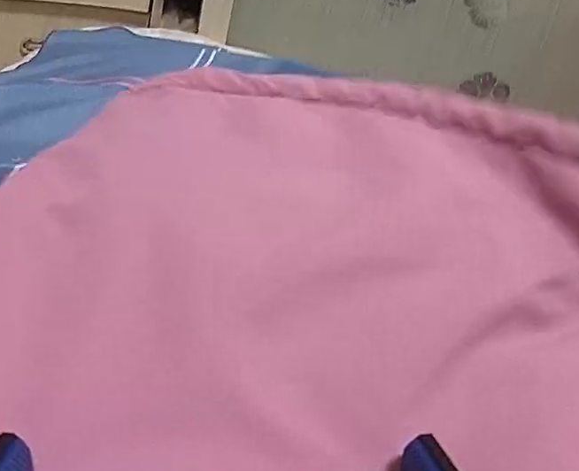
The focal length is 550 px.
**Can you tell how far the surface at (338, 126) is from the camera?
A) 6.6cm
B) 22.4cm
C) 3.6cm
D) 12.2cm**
B)

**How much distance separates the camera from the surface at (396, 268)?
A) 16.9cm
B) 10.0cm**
A)

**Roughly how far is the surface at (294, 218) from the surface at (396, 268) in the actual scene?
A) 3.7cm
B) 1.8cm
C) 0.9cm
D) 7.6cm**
A)

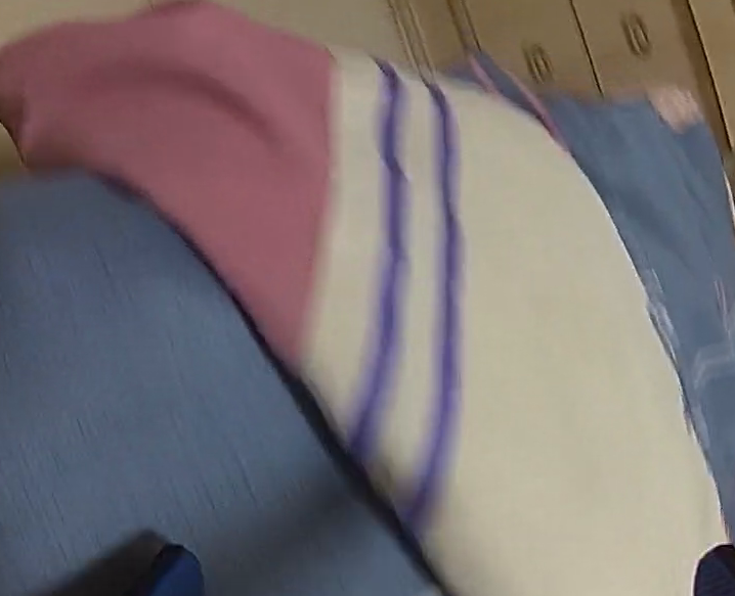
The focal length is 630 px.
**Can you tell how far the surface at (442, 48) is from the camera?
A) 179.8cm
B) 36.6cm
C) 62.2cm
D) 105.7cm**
D)

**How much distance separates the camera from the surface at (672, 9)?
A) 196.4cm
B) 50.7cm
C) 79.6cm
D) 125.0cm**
C)

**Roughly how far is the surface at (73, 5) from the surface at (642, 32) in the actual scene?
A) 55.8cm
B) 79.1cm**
B)

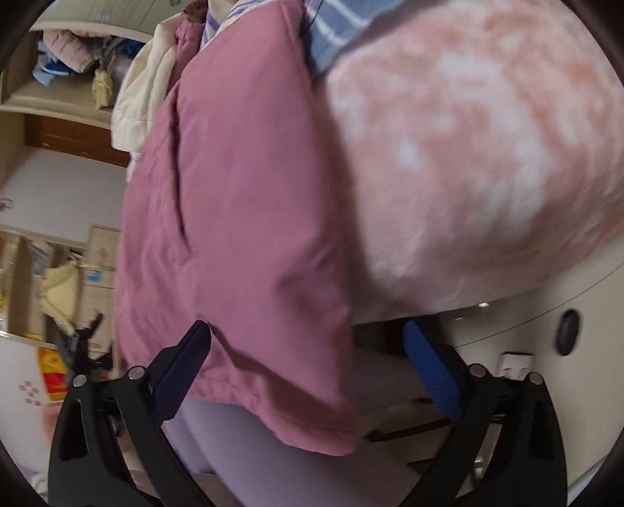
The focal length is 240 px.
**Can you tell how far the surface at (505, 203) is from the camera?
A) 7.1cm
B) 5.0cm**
A)

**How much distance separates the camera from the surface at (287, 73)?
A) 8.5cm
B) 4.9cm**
A)

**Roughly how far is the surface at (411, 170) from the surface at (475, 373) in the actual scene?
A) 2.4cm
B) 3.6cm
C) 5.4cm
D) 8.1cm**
D)

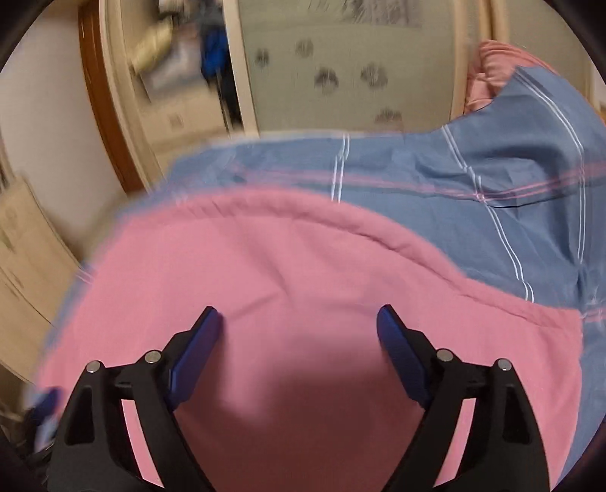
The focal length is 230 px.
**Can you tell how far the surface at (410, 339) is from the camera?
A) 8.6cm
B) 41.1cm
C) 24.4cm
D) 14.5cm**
A)

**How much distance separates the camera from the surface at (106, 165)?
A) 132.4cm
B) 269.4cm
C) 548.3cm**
A)

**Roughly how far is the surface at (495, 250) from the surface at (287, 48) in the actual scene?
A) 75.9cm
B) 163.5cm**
A)

